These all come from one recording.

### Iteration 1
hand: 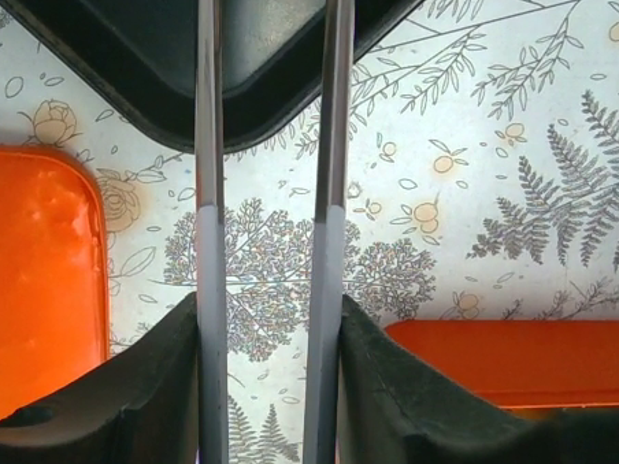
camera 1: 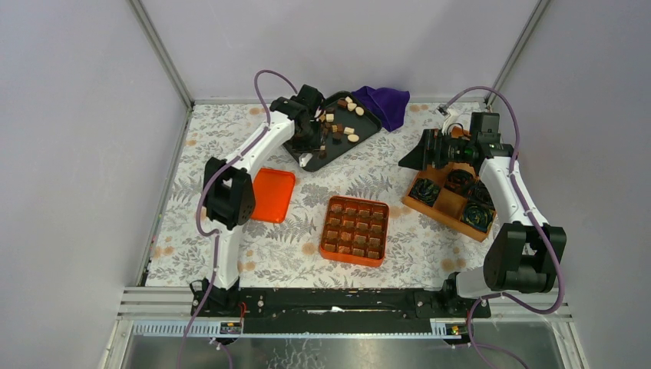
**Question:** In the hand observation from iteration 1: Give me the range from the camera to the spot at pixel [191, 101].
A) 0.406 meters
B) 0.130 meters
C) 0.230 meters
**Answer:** C


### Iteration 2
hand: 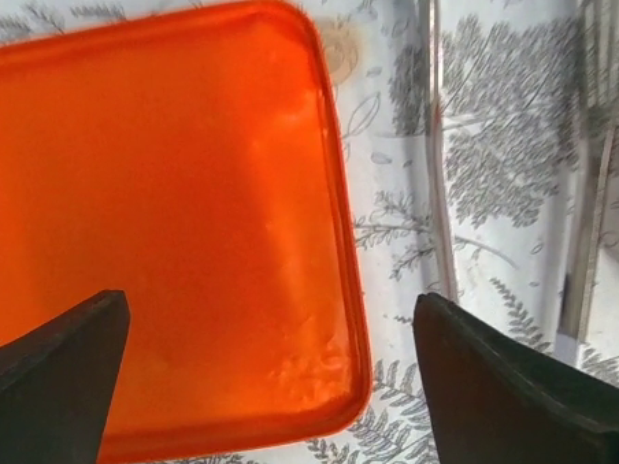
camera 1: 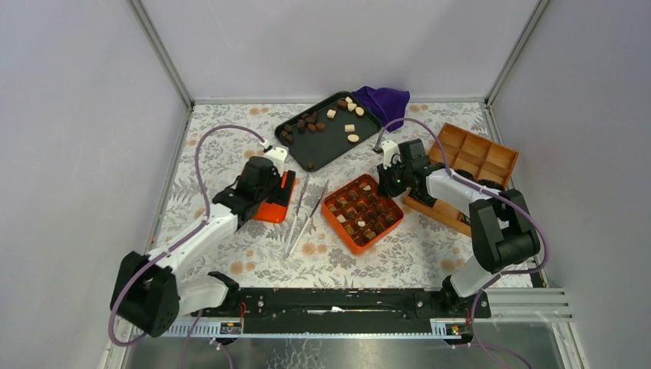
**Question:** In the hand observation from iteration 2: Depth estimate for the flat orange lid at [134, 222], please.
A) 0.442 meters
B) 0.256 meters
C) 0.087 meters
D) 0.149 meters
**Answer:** B

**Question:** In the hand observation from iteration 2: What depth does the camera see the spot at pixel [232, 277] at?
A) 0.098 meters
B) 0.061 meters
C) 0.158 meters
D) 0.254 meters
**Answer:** D

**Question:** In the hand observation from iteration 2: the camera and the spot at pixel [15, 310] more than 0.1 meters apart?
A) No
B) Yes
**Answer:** B

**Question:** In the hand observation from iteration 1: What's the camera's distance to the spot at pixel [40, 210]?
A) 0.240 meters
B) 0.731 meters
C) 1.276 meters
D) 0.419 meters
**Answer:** A

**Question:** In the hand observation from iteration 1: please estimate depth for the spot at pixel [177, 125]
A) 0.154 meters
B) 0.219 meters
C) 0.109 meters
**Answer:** B

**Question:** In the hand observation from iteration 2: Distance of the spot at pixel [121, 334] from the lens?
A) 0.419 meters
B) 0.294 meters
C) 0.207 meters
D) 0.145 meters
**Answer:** D

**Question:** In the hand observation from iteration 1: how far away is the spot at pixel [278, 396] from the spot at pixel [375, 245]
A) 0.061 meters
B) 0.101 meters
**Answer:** B

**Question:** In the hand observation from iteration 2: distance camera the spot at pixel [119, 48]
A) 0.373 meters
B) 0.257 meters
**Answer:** B

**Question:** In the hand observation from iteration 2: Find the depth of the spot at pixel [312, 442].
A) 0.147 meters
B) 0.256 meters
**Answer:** B

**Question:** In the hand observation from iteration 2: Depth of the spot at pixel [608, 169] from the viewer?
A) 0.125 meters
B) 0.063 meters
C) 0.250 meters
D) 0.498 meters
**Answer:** C

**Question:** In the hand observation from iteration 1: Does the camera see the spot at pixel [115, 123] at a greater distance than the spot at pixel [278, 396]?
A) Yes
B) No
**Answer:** B

